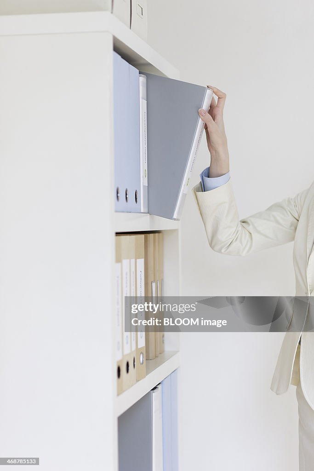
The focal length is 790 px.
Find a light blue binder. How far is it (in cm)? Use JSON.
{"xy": [126, 135], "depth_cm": 158.4}
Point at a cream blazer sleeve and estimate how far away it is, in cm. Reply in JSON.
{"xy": [249, 226], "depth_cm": 194.4}
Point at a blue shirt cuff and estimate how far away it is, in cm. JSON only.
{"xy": [213, 181], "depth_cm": 185.5}
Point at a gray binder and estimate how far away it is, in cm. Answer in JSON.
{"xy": [172, 141], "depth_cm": 169.3}
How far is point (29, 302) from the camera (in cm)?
148.5
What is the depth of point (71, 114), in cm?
147.4
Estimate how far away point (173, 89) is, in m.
1.68
